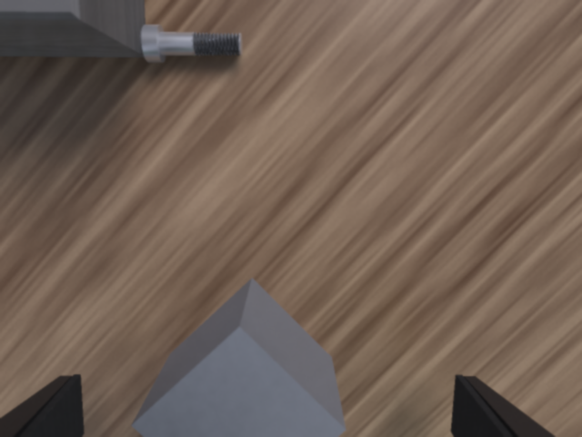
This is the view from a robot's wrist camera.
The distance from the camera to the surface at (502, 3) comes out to 12.3 centimeters.
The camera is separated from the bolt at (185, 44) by 11.7 centimeters.
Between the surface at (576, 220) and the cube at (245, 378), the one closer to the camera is the cube at (245, 378).
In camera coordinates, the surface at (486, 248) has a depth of 13.5 centimeters.
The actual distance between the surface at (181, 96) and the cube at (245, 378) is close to 7.7 centimeters.
